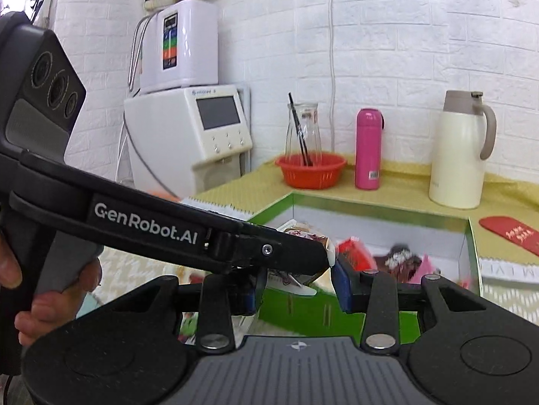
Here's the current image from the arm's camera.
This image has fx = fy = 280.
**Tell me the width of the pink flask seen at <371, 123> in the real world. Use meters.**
0.062 meters

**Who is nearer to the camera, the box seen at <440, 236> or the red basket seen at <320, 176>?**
the box

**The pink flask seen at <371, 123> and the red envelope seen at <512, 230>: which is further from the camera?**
the pink flask

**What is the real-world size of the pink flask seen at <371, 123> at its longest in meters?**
0.197 meters

